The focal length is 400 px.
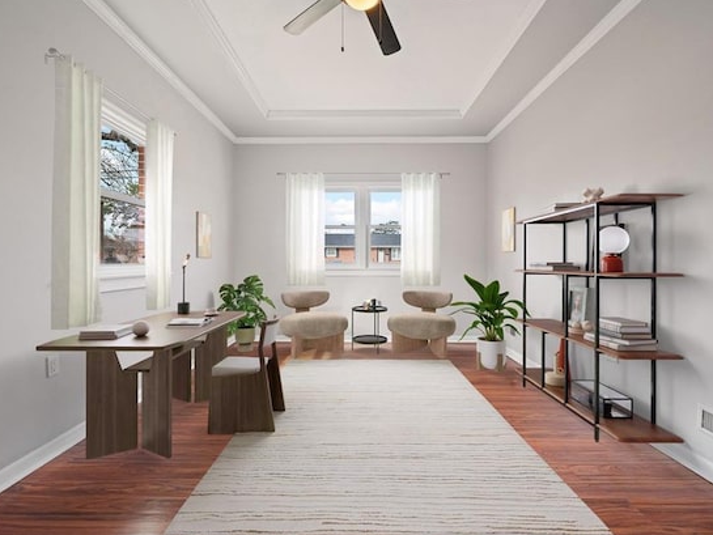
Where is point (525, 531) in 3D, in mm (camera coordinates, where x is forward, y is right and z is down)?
(1675, 700, 1094)

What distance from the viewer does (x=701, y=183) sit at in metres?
2.08

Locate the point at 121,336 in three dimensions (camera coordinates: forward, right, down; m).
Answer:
(2.25, -1.31, 0.39)

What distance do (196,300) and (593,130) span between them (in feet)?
13.1

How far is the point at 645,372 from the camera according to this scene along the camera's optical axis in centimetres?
249

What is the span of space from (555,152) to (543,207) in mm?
507

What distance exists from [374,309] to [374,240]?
1.25m

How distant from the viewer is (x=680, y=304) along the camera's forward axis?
7.30ft

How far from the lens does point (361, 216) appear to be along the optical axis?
18.6 ft

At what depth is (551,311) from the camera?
366 centimetres

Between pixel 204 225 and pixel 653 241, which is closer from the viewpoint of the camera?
pixel 653 241

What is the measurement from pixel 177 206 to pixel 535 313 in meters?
3.65

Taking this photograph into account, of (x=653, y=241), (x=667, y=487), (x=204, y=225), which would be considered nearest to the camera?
(x=667, y=487)

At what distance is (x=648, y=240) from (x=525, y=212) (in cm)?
183

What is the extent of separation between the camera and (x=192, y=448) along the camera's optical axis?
95.8 inches

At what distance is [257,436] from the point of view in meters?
2.57

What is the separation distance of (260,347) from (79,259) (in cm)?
116

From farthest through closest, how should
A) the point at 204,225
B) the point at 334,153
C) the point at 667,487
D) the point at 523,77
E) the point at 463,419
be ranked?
1. the point at 334,153
2. the point at 204,225
3. the point at 523,77
4. the point at 463,419
5. the point at 667,487

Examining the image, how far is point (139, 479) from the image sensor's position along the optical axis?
2.07 metres

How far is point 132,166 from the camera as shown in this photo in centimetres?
329

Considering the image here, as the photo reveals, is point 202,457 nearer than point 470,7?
Yes

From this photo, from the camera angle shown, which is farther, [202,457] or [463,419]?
[463,419]

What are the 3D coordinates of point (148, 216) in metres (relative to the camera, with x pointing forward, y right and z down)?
(3.22, -1.66, -0.41)
